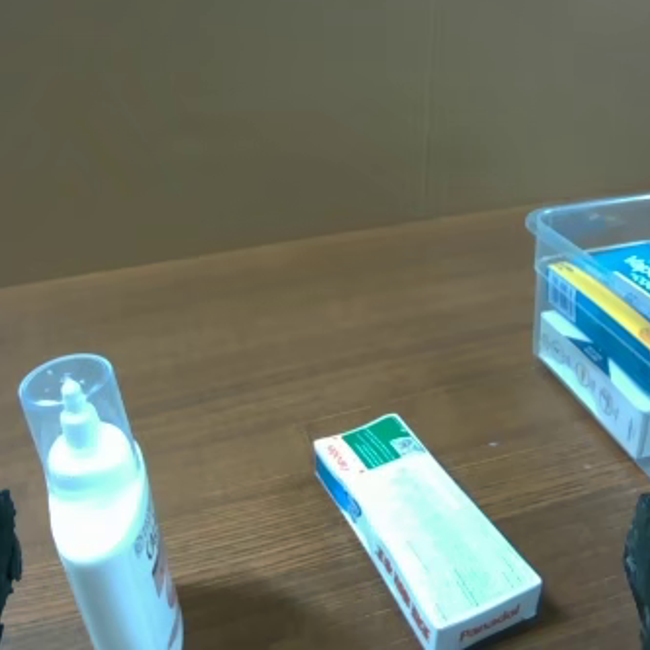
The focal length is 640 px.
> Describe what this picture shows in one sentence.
A white bottle with a clear cap and a Panadol box stand on a brown wood-grain table, with a clear plastic bin of boxes to the right and dark gripper tips at the edges.
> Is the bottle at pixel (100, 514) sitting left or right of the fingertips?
left
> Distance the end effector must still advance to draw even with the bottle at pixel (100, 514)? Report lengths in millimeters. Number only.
77
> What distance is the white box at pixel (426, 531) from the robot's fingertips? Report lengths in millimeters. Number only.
199
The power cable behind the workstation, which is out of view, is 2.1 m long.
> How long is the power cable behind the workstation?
2.1 m long
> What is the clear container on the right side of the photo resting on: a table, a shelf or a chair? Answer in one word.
Table
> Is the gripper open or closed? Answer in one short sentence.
The gripper is open.
